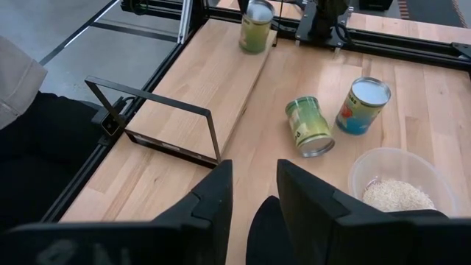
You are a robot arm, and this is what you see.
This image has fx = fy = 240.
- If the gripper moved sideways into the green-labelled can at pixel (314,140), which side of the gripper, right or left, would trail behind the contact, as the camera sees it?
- Left.
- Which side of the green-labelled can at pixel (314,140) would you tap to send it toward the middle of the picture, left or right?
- Right.
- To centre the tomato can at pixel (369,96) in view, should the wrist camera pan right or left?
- Right.
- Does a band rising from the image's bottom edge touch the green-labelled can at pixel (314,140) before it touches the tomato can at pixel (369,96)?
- Yes.
